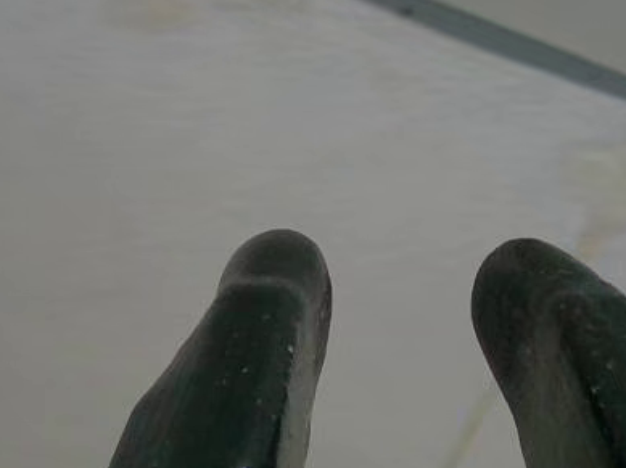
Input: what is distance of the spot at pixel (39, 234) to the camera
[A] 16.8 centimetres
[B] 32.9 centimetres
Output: [B] 32.9 centimetres
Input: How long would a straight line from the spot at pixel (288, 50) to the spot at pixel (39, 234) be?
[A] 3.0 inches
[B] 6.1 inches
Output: [B] 6.1 inches
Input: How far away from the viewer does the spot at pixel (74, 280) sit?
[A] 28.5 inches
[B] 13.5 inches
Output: [B] 13.5 inches
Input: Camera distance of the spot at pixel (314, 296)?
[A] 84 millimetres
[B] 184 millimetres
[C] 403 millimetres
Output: [A] 84 millimetres
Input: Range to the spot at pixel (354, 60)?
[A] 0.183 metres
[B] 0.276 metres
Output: [B] 0.276 metres
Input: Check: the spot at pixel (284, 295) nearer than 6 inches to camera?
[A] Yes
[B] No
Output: [A] Yes
